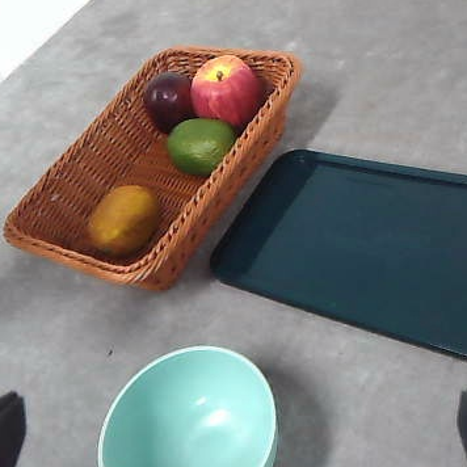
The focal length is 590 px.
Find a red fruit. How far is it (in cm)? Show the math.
Pixel: (226, 91)
Endpoints: (218, 118), (238, 58)
Span in the image = sqrt((238 - 218)^2 + (118 - 58)^2) = 63 px
Actual span: about 6.2 cm
Distance = focal length * actual span / span in the image = 590 * 6.2 / 63 = 58.1 cm
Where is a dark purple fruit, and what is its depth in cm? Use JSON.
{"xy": [168, 104], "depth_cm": 59.6}
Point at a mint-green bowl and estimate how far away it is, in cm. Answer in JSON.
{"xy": [188, 438], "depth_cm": 42.4}
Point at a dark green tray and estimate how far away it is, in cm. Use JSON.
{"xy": [442, 261], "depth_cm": 45.3}
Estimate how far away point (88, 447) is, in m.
0.457
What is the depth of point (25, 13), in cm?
124.8
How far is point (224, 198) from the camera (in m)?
0.548
